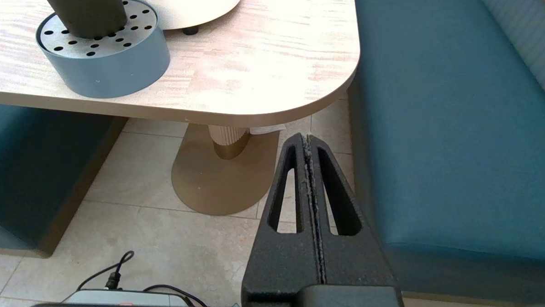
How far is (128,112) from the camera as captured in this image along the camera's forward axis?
310 mm

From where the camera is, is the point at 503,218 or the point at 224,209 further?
the point at 224,209

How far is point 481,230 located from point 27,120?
108.9 centimetres

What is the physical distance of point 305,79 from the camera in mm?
326

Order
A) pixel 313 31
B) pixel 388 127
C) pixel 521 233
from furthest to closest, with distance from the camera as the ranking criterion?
pixel 388 127, pixel 521 233, pixel 313 31

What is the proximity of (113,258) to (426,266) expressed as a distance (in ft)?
2.949

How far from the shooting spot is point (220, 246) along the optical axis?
0.952 m

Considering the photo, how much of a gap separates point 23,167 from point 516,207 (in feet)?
3.809

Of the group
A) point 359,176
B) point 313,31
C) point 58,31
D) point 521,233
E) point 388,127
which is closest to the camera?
point 58,31

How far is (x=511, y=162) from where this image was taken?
64.1cm

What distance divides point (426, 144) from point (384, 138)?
95 mm

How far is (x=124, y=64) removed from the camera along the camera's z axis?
288 millimetres

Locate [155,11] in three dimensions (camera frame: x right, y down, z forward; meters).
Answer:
(-0.133, -0.160, 0.331)

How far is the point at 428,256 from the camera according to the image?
569 mm

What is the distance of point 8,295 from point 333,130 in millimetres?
1261

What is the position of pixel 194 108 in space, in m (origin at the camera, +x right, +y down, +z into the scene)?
(-0.080, -0.046, 0.299)

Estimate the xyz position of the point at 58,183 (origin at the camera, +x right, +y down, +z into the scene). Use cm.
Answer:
(-65.6, 9.1, 89.0)

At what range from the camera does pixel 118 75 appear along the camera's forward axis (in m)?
0.290

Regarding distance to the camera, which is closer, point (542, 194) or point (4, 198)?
point (542, 194)

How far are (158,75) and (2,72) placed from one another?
0.590ft

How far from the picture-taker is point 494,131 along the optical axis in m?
0.691

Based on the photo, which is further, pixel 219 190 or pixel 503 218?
pixel 219 190

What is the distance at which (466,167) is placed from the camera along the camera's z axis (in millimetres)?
629
